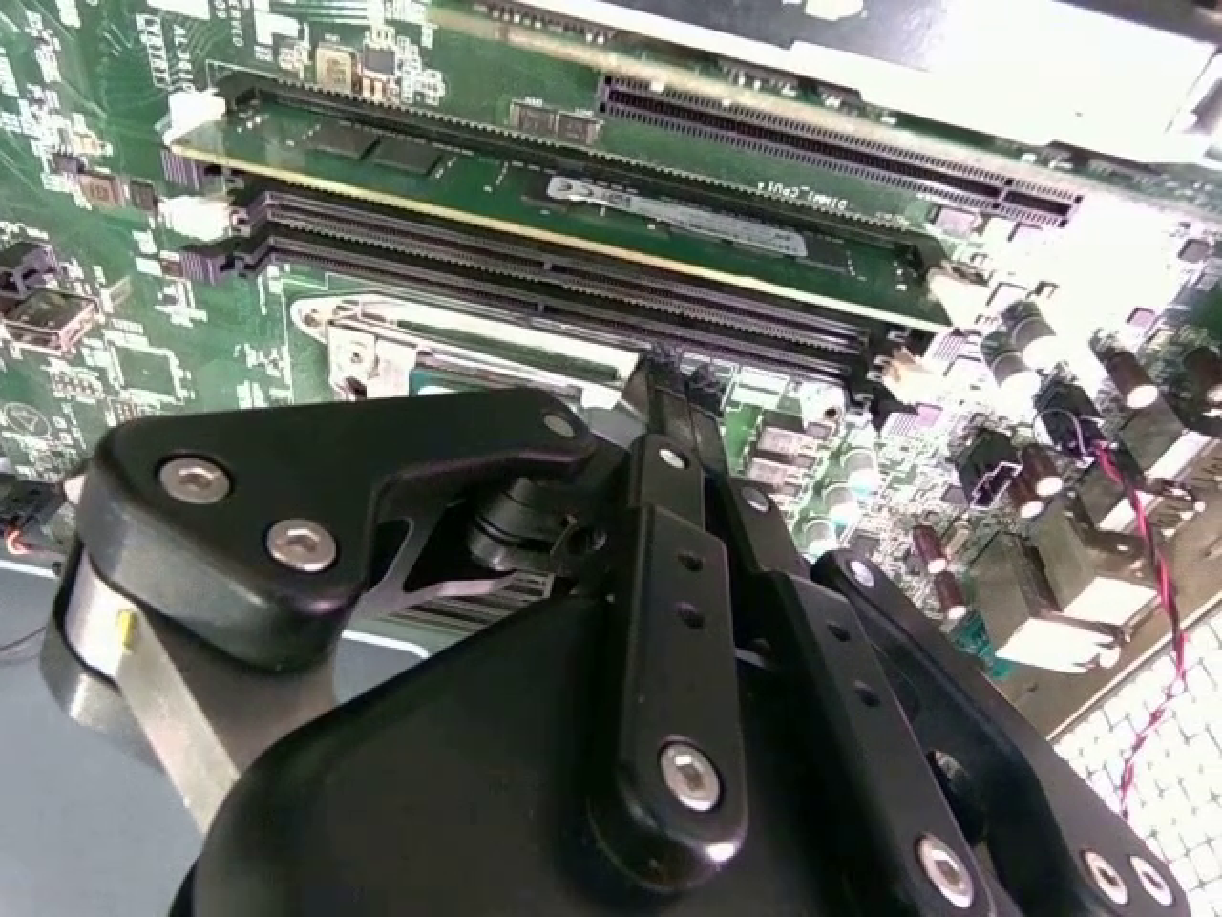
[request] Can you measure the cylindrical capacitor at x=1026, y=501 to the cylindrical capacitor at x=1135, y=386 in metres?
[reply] 0.036
